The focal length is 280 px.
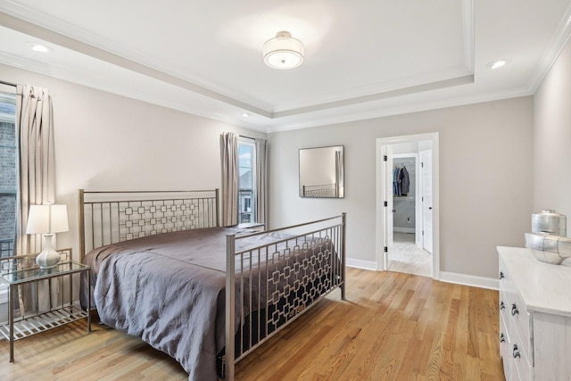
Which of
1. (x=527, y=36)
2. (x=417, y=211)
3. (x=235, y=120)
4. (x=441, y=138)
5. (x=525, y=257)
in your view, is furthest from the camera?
(x=417, y=211)

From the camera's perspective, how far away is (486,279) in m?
3.57

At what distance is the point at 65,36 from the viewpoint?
2361 mm

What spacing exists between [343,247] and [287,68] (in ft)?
6.84

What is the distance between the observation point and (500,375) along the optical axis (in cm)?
192

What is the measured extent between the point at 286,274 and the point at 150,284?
3.58 ft

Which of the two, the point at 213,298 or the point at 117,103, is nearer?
the point at 213,298

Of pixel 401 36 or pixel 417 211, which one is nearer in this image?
pixel 401 36

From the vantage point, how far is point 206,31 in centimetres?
243

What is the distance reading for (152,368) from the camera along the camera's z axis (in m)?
2.02

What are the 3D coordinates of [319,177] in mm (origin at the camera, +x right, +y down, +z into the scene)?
(604, -235, 4863)

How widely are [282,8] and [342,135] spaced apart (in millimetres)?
2765

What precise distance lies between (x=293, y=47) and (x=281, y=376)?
256 centimetres

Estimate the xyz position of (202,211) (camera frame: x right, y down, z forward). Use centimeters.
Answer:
(-127, 32, 426)

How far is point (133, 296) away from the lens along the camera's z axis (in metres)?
2.26

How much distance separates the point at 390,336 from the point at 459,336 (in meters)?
0.60

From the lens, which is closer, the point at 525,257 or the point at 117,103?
the point at 525,257

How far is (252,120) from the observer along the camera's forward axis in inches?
189

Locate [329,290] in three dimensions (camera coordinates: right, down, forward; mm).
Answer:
(490, 1108, 3066)

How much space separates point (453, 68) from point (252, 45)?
2268 millimetres

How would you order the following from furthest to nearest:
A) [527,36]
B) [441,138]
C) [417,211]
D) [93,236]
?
[417,211], [441,138], [93,236], [527,36]

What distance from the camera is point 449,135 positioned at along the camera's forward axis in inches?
148

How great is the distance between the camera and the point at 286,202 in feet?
17.4
